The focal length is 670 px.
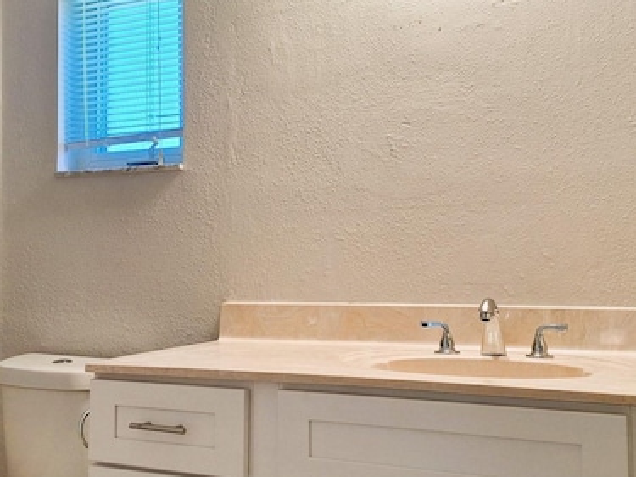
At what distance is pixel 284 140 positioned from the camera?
5.52 feet

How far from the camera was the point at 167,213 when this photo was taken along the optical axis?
1794 millimetres

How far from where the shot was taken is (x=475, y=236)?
1.51 metres

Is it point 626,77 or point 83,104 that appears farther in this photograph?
point 83,104

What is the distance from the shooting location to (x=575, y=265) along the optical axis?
1.43m

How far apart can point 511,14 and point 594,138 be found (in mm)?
335

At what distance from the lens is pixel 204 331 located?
5.71 feet

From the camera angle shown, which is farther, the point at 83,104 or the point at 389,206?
the point at 83,104

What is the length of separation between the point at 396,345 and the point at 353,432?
46 cm

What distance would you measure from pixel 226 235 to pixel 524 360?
0.80 meters

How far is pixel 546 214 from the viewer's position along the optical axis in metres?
1.45

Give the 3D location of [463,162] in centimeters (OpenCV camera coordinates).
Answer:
(33, -17, 152)

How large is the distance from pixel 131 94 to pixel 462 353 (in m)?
1.16

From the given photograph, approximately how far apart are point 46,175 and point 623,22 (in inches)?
61.1

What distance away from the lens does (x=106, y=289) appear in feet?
6.10

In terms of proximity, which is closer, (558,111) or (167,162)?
(558,111)

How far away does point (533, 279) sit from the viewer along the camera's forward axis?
1459 mm

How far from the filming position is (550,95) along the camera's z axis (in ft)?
4.78

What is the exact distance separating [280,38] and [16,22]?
880 millimetres

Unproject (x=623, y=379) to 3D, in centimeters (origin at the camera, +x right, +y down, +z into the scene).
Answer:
(49, 22, 107)

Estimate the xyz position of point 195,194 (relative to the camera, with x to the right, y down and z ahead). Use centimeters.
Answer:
(-32, -12, 176)
